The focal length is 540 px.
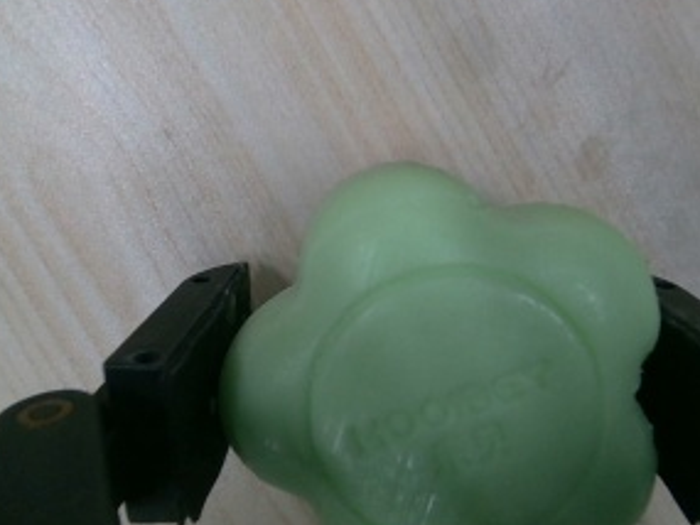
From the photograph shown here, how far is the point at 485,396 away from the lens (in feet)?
0.20

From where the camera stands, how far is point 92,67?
0.10m

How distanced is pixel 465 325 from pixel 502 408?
0.01 meters

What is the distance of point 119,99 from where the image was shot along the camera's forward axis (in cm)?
10.1

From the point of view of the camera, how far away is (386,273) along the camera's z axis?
2.51 inches

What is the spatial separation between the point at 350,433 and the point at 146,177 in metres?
0.07

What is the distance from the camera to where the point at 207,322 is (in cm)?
7.5

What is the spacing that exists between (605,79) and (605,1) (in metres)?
0.01

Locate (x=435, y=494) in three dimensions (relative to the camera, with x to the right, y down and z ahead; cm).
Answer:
(1.0, 2.7, 6.2)

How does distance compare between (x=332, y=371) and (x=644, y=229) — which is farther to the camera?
(x=644, y=229)

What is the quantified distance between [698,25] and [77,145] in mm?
118

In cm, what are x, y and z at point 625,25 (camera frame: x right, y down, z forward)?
(5.1, -4.4, 9.5)

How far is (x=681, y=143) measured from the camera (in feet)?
0.32

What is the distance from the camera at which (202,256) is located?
0.345 feet

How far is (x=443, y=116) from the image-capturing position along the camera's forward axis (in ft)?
0.33

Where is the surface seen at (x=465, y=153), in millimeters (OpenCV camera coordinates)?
(22, -21, 100)

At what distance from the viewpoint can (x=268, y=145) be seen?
0.333 ft

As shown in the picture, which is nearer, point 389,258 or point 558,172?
point 389,258

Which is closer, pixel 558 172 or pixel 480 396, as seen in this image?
pixel 480 396
